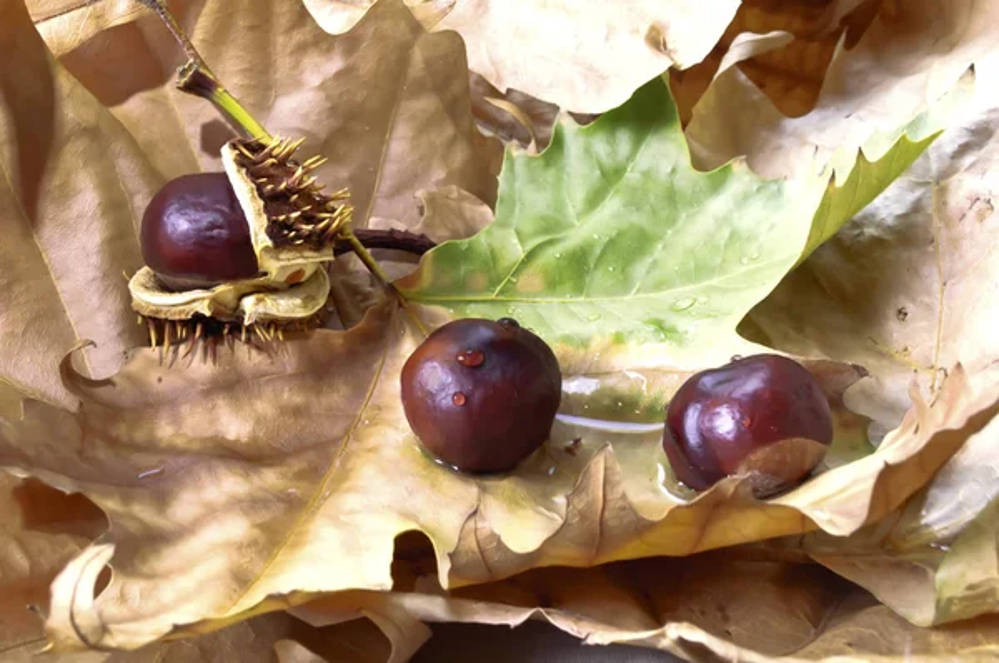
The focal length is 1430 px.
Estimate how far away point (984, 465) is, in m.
0.255
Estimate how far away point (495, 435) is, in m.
0.263
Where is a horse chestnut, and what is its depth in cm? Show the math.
Location: (748, 425)
Edges: (663, 438), (830, 412)
Span in pixels = √((830 - 663)² + (438 - 412)²) = 169 px
Real span ≈ 3.0 cm
Depth = focal length × real span / span in pixels = 1430 × 3.0 / 169 = 25.4 cm
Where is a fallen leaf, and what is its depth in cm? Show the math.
Location: (643, 239)
Edges: (398, 284), (963, 99)
Span in pixels = √((963 - 398)² + (284 - 99)²) = 595 px
Real span ≈ 12.3 cm
Depth = focal length × real span / span in pixels = 1430 × 12.3 / 595 = 29.6 cm
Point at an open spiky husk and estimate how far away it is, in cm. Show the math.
Location: (275, 247)
Edges: (168, 343), (323, 160)
Span in pixels = √((323 - 168)² + (343 - 160)²) = 240 px
Real span ≈ 4.6 cm
Depth = focal length × real span / span in pixels = 1430 × 4.6 / 240 = 27.4 cm
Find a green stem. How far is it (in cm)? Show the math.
Location: (218, 99)
Edges: (182, 67), (268, 142)
Span in pixels = √((268 - 182)² + (142 - 67)²) = 114 px
Real span ≈ 2.2 cm
Depth = focal length × real span / span in pixels = 1430 × 2.2 / 114 = 27.6 cm
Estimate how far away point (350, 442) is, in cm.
27.6
